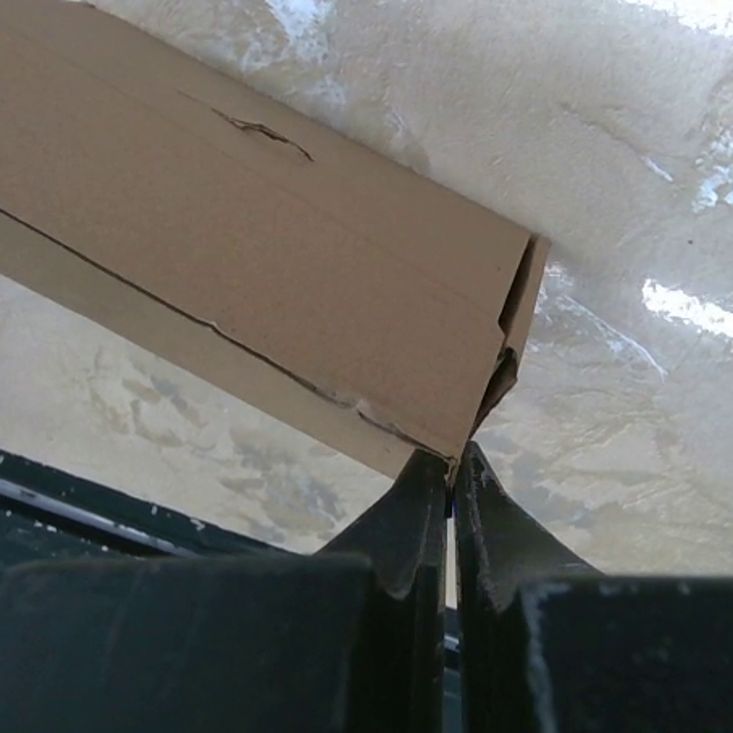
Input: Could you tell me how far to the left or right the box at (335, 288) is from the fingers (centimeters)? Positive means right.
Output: -2.9
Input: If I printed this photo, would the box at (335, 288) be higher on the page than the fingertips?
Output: yes
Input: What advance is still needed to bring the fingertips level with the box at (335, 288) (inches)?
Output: 1.4
